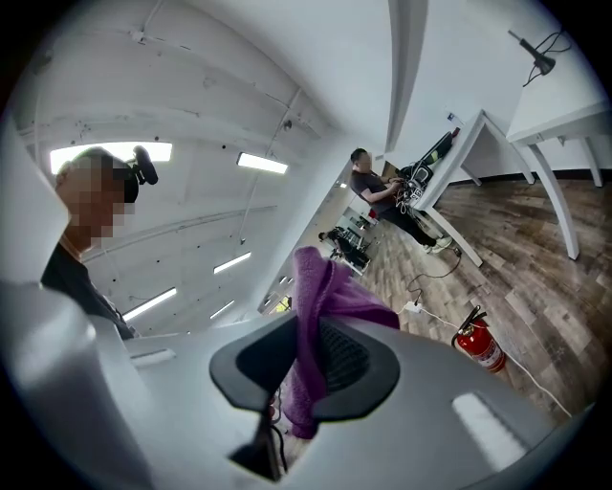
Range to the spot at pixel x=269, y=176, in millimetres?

3335 millimetres

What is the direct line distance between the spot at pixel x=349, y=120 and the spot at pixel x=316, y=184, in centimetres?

187.8 centimetres

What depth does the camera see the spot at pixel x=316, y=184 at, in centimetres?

380.4 centimetres

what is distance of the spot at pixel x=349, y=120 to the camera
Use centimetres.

211.3 centimetres

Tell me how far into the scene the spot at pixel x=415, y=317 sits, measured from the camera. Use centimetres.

109.1 centimetres

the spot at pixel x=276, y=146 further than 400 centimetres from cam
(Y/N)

N

